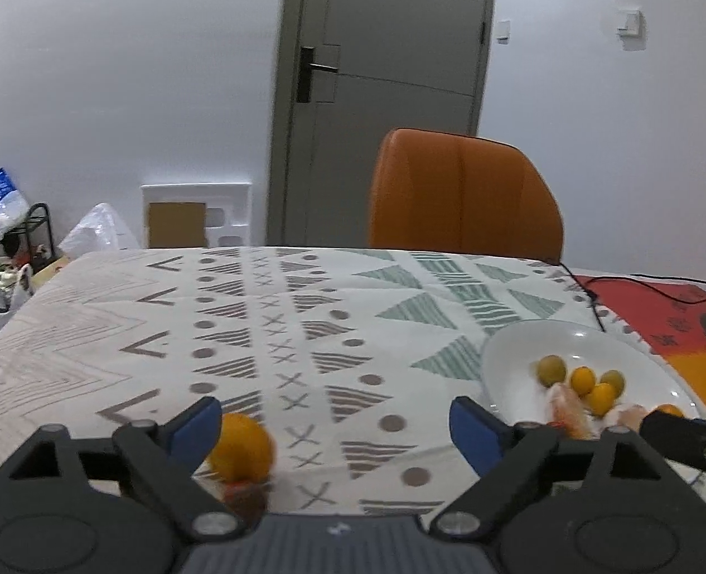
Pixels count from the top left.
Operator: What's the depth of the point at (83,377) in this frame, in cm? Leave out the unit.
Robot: 25.8
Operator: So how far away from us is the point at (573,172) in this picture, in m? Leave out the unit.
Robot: 1.158
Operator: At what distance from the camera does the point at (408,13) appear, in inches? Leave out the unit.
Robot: 56.3
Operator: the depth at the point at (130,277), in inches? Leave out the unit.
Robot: 16.4
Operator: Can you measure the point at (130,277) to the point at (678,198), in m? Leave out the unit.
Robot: 1.125
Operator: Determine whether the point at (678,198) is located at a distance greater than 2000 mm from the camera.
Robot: No
